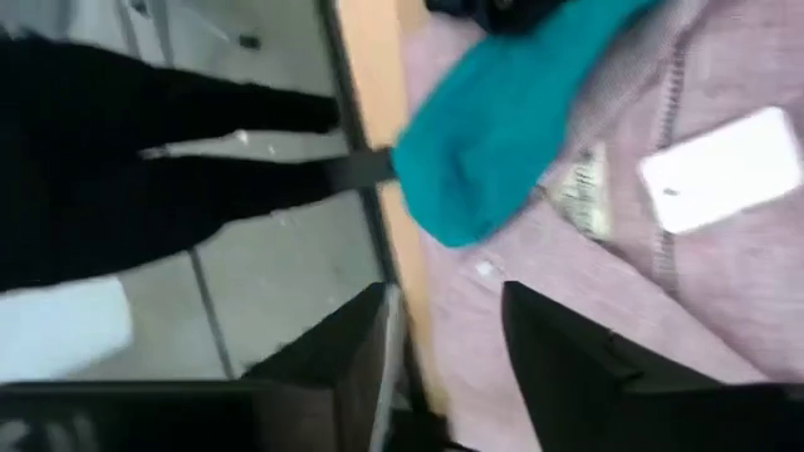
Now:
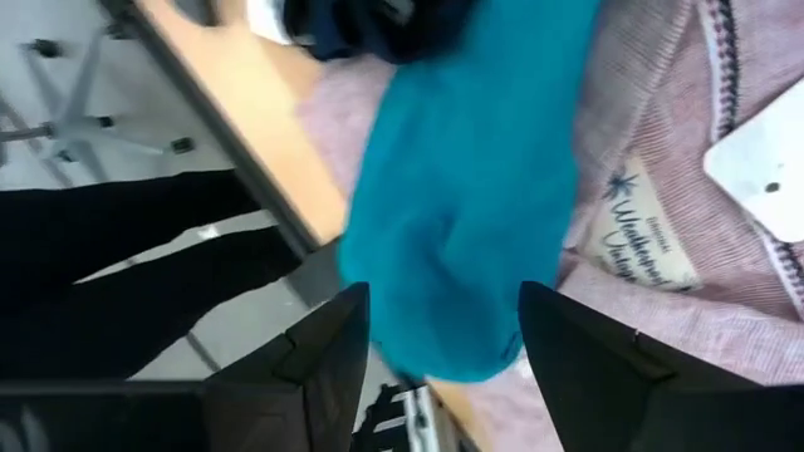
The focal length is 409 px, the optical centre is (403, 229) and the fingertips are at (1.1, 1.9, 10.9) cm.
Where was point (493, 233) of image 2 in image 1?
[499, 154]
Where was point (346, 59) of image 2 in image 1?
[452, 16]
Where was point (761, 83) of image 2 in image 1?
[686, 124]
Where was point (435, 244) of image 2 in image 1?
[460, 150]
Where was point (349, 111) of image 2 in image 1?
[440, 52]
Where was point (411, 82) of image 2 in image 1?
[490, 48]
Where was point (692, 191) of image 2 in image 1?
[626, 179]
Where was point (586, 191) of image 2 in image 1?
[564, 153]
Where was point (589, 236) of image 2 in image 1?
[554, 183]
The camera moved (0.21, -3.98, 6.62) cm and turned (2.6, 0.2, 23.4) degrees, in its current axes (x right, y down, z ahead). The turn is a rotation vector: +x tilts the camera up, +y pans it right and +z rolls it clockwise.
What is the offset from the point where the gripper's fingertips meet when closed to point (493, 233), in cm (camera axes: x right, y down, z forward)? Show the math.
Same point in image 1: (499, 154)
Lens distortion: small
Without the rotation = (499, 154) rotated by (-2.6, -0.2, -23.4) degrees = (463, 141)
Shift in y = 141 - 233 = -92 px
Pixels from centre = 141 - 229 = -88 px
Depth = (focal length * move down - pixels from centre * move ahead) / shift = (409 * (-3.98) - (-88) * 6.62) / (-92) = (-1627.82 - (-582.56)) / (-92) = -1045.26 / (-92) = 11.4 cm
Right of the camera = (x - centre x) * depth / focal length = (493 - 403) * 11.4 / 409 = 2.5 cm
Down from the camera = (y - centre y) * depth / focal length = (233 - 229) * 11.4 / 409 = 0.1 cm
From the fingertips = (right, down, depth) - fingertips = (2.5, 0.1, 11.4) - (1.1, 1.9, 10.9) = (1.4, -1.8, 0.5) cm
Would closing now pinch that exact spot? maybe
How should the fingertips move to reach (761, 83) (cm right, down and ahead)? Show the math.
Same point in image 1: (686, 124)
Lens distortion: small
Without the rotation = (686, 124) rotated by (-2.6, -0.2, -23.4) degrees = (619, 42)
Shift in x = 619 - 761 = -142 px
Pixels from centre = 619 - 403 = 216 px
Depth = (focal length * move right - pixels from centre * move ahead) / shift = (409 * 0.21 - 216 * 6.62) / (-142) = (85.89 - 1429.92) / (-142) = -1344.03 / (-142) = 9.5 cm
Right of the camera = (x - centre x) * depth / focal length = (761 - 403) * 9.5 / 409 = 8.3 cm
Down from the camera = (y - centre y) * depth / focal length = (83 - 229) * 9.5 / 409 = -3.4 cm
From the fingertips = (right, down, depth) - fingertips = (8.3, -3.4, 9.5) - (1.1, 1.9, 10.9) = (7.2, -5.3, -1.4) cm
Would closing now pinch that exact spot? no
